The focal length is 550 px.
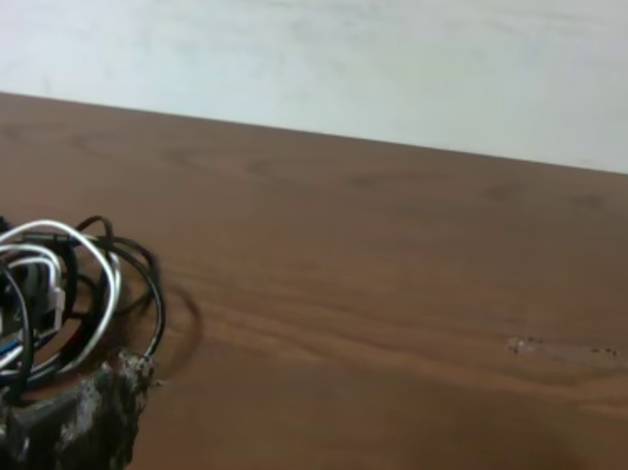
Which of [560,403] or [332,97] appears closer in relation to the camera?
[560,403]

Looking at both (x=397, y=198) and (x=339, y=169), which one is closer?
(x=397, y=198)

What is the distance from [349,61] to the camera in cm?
57.2

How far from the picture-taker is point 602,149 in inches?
21.24

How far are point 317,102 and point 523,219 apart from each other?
26.6 cm

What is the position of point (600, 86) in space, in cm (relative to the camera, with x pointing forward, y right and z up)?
(50.9, 28.7, 15.0)

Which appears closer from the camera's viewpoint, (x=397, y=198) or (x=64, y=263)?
(x=64, y=263)

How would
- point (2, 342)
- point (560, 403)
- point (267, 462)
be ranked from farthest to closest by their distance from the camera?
point (2, 342)
point (560, 403)
point (267, 462)

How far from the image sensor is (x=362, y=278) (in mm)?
399

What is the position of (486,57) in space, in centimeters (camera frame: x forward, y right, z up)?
(52.9, 17.5, 18.0)

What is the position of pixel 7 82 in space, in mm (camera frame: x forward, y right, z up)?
(722, -373, 188)

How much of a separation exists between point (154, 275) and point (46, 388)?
0.358ft

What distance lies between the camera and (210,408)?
0.30m

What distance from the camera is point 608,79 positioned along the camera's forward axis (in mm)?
504

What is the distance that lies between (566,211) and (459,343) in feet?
0.72

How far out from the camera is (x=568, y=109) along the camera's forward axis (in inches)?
20.83

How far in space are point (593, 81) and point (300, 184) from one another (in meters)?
0.31

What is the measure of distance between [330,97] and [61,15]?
32.0 centimetres

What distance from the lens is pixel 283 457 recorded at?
27.6 cm

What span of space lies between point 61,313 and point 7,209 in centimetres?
21.0

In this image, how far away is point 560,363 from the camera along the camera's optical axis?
1.054 feet

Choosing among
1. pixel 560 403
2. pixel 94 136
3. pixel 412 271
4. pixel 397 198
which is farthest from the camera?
pixel 94 136

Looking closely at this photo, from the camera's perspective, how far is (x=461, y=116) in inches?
22.25
